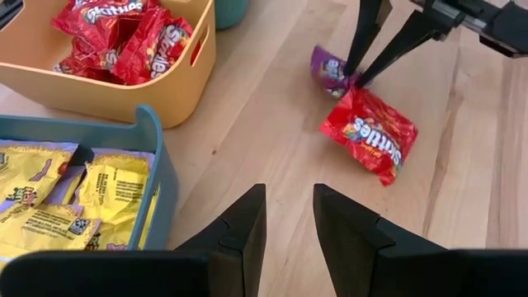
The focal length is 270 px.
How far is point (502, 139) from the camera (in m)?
0.249
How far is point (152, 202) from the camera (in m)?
0.180
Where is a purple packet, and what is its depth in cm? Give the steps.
Position in the image: (327, 65)
Edge pixels: (321, 81), (338, 59)
Span in pixels = √((338 - 321)² + (81 - 59)²) = 28 px
True span ≈ 2.7 cm
Depth = focal length · true span / span in pixels = 270 · 2.7 / 28 = 26.0 cm
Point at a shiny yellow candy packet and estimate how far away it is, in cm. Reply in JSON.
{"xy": [34, 161], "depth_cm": 21.8}
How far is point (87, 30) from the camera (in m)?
0.246
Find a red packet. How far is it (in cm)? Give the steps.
Position in the image: (365, 124)
Edge pixels: (336, 106), (404, 159)
Span in pixels = √((404 - 336)² + (159 - 106)²) = 86 px
True span ≈ 7.3 cm
Depth = focal length · true span / span in pixels = 270 · 7.3 / 86 = 22.9 cm
